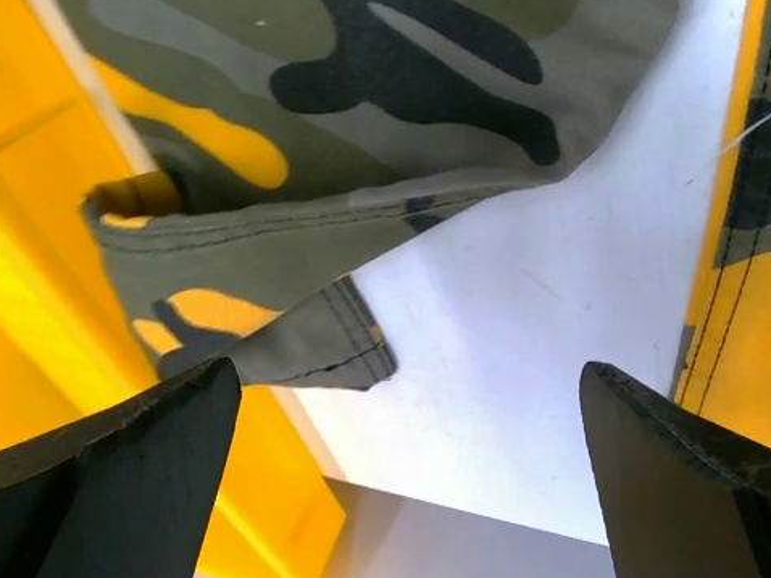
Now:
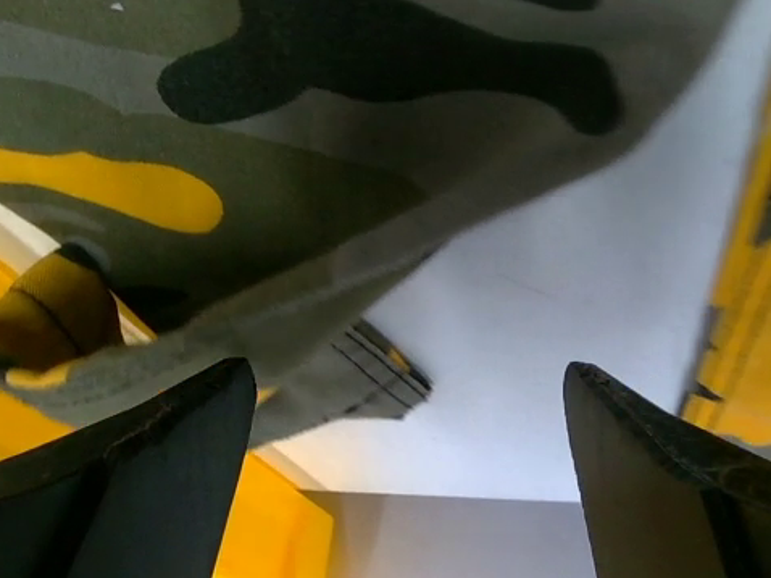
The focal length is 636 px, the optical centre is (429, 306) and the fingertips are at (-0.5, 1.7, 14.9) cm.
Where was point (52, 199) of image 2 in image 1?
[175, 138]
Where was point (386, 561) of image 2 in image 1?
[387, 560]
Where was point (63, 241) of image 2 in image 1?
[169, 169]
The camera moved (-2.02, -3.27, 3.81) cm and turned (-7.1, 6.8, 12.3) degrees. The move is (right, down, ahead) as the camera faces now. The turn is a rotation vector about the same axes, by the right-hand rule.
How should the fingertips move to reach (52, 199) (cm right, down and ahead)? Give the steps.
In image 1: (175, 138)
Lens distortion: small
Without the rotation = (175, 138) rotated by (7.1, -6.8, -12.3) degrees = (28, 111)
Shift in y = 111 − 199 = -88 px
Pixels from centre = 111 − 306 = -195 px
Depth = (focal length × move down − pixels from centre × move ahead) / shift = (636 × (-3.27) − (-195) × 3.81) / (-88) = (-2079.72 − (-742.95)) / (-88) = -1336.77 / (-88) = 15.2 cm
Right of the camera = (x − centre x) × depth / focal length = (52 − 429) × 15.2 / 636 = -9.0 cm
Down from the camera = (y − centre y) × depth / focal length = (199 − 306) × 15.2 / 636 = -2.6 cm
Offset = (right, down, depth) − fingertips = (-9.0, -2.6, 15.2) − (-0.5, 1.7, 14.9) = (-8.5, -4.3, 0.3) cm
Between the fingers? no
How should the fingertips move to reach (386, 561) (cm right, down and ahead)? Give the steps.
In image 1: (387, 560)
Lens distortion: small
Without the rotation = (387, 560) rotated by (7.1, -6.8, -12.3) degrees = (360, 486)
Shift in y = 486 − 561 = -75 px
Pixels from centre = 486 − 306 = 180 px
Depth = (focal length × move down − pixels from centre × move ahead) / shift = (636 × (-3.27) − 180 × 3.81) / (-75) = (-2079.72 − 685.8) / (-75) = -2765.52 / (-75) = 36.9 cm
Right of the camera = (x − centre x) × depth / focal length = (386 − 429) × 36.9 / 636 = -2.5 cm
Down from the camera = (y − centre y) × depth / focal length = (561 − 306) × 36.9 / 636 = 14.8 cm
Offset = (right, down, depth) − fingertips = (-2.5, 14.8, 36.9) − (-0.5, 1.7, 14.9) = (-2.0, 13.1, 22.0) cm
Between the fingers? no
